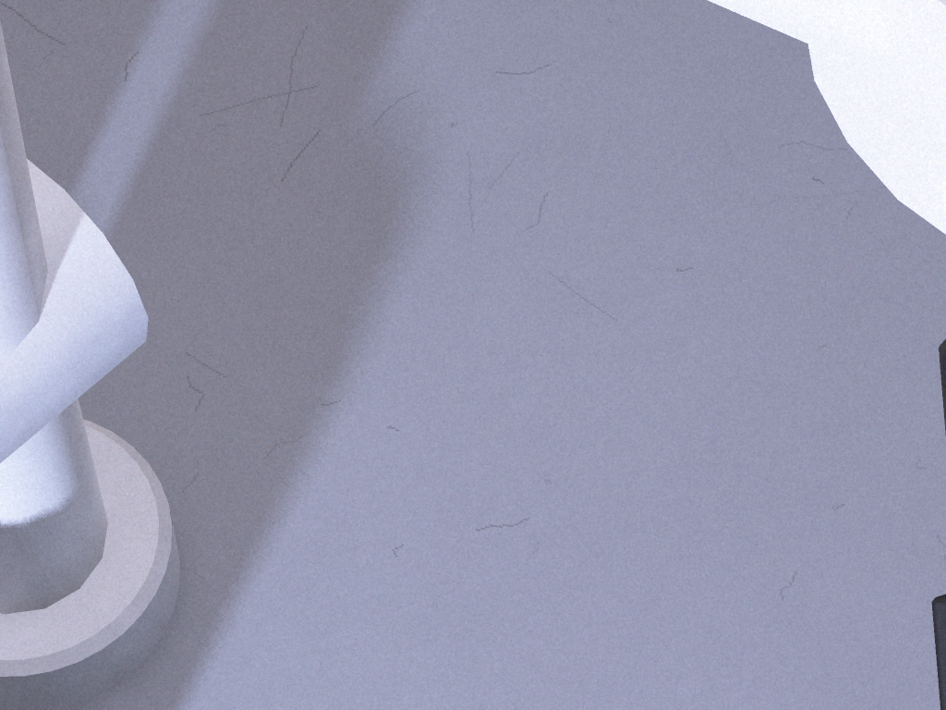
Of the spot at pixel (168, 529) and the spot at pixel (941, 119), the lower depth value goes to the spot at pixel (941, 119).
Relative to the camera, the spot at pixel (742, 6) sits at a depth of 753 millimeters.
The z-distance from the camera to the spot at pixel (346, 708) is 1158 millimeters.
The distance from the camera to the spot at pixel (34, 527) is 1101 millimeters.
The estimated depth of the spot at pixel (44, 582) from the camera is 1130 millimeters.
